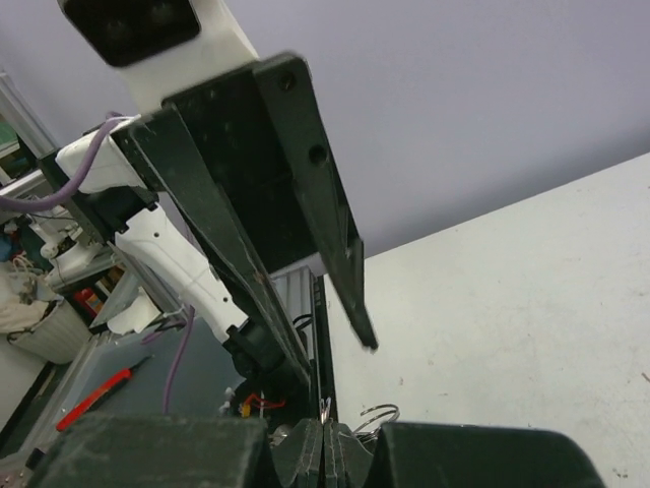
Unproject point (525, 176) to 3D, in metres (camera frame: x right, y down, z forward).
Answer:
(0.392, -0.128, 0.769)

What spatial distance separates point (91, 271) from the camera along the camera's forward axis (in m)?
1.309

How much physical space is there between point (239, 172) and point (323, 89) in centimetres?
53.9

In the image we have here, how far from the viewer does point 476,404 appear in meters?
0.460

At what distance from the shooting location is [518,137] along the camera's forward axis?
0.728 meters

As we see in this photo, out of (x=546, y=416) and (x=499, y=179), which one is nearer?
(x=546, y=416)

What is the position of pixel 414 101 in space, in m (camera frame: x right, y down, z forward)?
(0.157, -0.242, 0.681)

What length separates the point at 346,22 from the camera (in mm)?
612

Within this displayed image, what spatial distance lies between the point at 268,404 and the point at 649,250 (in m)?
0.563

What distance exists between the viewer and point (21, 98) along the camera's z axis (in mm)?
624

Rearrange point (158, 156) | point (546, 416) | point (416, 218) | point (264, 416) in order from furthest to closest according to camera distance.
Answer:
point (416, 218) > point (264, 416) > point (546, 416) > point (158, 156)

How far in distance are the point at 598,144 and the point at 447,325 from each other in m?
0.490

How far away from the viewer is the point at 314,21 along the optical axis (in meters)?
0.609

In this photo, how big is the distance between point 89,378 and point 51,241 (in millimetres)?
685

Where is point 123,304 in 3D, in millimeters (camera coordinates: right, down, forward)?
(-520, 161, 1034)

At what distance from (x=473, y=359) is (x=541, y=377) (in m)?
0.080

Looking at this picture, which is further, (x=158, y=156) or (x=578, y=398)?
(x=578, y=398)

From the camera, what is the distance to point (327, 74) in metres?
0.650

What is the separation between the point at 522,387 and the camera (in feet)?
1.487

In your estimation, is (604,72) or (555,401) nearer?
(555,401)

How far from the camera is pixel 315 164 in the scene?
16.1 cm

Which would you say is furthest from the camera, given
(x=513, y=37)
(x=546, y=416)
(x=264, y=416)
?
(x=513, y=37)

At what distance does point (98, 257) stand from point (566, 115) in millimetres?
1382
